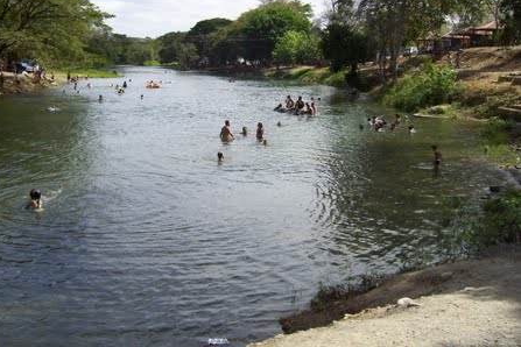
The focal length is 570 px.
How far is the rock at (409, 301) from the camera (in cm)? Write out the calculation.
Opposite edges: (396, 305), (419, 304)
Physical size: about 36.0 cm
Size in the image = sqrt((419 - 396)^2 + (305 - 304)^2) = 23 px
Depth = focal length * physical size / size in the image = 570 * 36.0 / 23 = 892.2 cm
